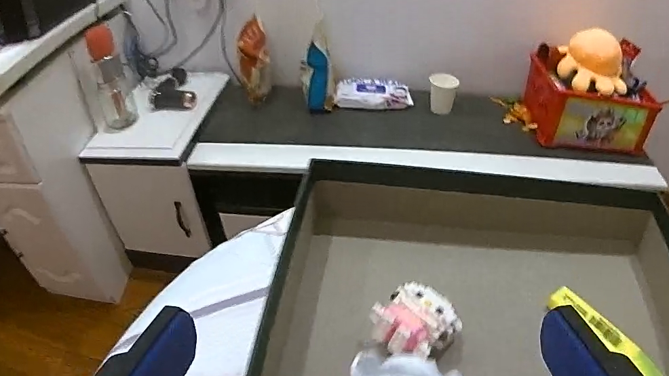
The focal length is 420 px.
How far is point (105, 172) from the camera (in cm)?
88.0
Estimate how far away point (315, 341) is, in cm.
24.9
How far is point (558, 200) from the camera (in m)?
0.29
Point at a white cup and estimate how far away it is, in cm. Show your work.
Location: (444, 84)
Edge pixels: (444, 73), (444, 114)
Apparent span = 114 - 73 = 41 px
True span ~ 10.6 cm
Distance = focal length * true span / apparent span = 420 * 10.6 / 41 = 108.6 cm
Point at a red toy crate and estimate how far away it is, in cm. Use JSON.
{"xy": [587, 120], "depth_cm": 90.9}
